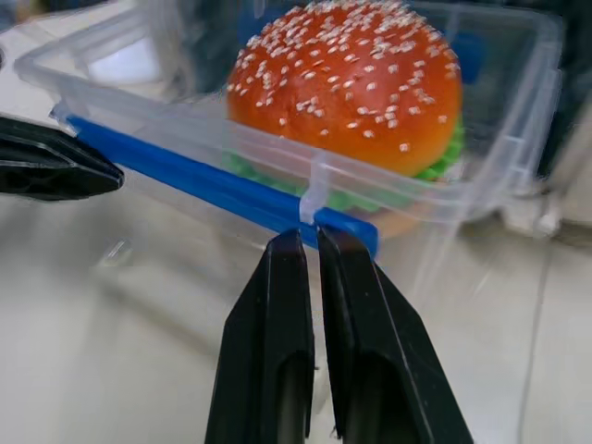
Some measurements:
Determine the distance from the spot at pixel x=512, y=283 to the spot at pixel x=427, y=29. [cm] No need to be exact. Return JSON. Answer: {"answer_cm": 12}
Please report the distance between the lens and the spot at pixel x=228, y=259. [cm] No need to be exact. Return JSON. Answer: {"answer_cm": 20}
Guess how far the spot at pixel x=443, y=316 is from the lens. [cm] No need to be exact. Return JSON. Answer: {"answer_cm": 16}
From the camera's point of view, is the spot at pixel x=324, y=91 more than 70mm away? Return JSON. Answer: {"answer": true}
